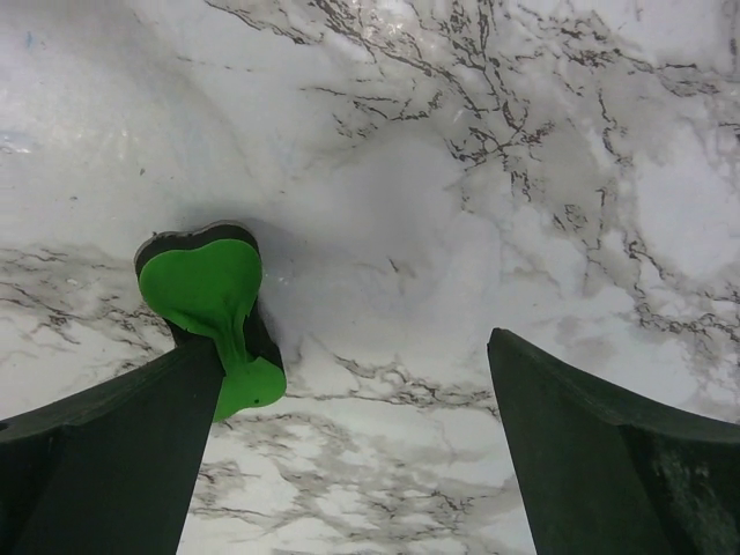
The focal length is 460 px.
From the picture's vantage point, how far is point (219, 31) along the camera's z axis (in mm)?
130

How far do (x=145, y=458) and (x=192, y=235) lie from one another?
7.2 centimetres

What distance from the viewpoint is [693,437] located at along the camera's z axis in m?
0.062

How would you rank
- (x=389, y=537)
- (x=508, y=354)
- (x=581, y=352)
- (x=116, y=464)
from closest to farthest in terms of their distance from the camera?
1. (x=116, y=464)
2. (x=508, y=354)
3. (x=581, y=352)
4. (x=389, y=537)

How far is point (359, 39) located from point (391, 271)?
3.24 inches

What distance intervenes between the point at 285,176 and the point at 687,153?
15.6 centimetres

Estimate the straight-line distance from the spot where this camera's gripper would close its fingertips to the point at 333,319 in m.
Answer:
0.039

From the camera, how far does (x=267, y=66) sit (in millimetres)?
136

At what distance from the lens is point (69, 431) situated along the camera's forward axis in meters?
0.074

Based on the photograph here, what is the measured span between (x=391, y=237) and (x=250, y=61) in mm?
76

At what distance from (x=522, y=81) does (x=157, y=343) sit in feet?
0.541

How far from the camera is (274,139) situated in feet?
0.483

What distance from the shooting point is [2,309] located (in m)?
0.159

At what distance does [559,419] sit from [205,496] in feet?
0.646

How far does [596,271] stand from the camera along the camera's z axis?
19.8 cm

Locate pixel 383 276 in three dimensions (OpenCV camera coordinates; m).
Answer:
(0.004, -0.001, 0.180)

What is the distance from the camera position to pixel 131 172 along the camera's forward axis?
14.4cm

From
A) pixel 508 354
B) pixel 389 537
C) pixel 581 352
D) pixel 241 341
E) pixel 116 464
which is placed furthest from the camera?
pixel 389 537

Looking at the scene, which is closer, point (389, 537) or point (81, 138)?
point (81, 138)

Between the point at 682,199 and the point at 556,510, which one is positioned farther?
the point at 682,199

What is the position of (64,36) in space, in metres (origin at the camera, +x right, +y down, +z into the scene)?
(-0.085, -0.067, 0.124)

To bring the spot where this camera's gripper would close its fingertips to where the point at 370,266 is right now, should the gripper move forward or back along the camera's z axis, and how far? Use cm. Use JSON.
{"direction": "forward", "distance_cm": 2.8}

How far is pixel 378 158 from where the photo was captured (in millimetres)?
156

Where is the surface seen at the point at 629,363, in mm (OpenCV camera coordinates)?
(132, 43, 232)

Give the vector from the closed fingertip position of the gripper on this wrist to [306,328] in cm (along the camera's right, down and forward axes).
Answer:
(-2.1, 0.0, 3.7)

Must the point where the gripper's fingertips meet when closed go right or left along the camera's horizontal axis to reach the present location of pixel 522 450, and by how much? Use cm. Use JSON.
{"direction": "right", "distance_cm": 4.5}
